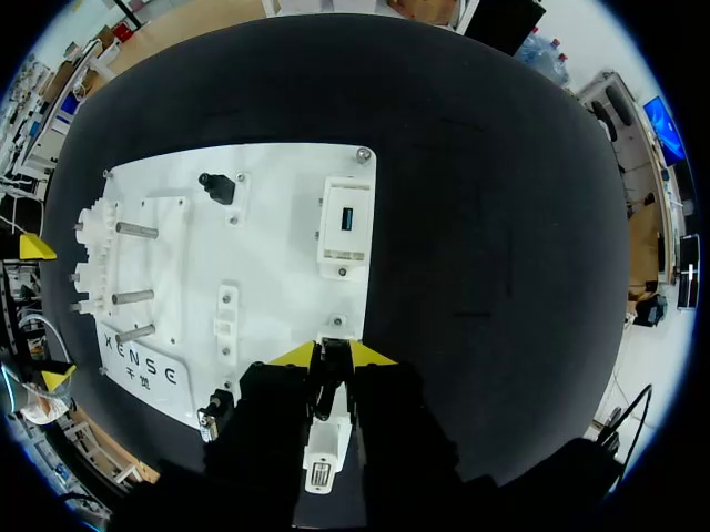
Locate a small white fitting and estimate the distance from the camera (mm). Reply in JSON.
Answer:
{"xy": [335, 324], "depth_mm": 146}

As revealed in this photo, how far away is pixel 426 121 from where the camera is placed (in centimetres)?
15.9

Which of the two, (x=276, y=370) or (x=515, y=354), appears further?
(x=515, y=354)

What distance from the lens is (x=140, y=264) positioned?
5.79 inches

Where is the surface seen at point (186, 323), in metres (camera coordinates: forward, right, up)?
(0.149, -0.121, -0.049)

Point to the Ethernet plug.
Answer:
(323, 371)

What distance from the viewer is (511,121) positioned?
0.508ft

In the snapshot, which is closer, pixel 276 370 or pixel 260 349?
pixel 276 370

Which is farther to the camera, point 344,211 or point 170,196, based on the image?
point 170,196

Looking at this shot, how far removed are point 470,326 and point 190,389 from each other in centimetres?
23.7

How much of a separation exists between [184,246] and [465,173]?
0.735ft

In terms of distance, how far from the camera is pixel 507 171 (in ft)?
0.508

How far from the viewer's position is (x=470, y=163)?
0.517ft

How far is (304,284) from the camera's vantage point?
0.148m

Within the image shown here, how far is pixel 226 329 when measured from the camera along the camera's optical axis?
0.147 m

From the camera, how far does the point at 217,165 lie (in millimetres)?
153

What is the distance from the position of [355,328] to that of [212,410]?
11.5 centimetres

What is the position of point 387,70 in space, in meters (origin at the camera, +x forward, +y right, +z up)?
(0.160, 0.041, 0.173)

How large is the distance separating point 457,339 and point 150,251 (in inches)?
10.05
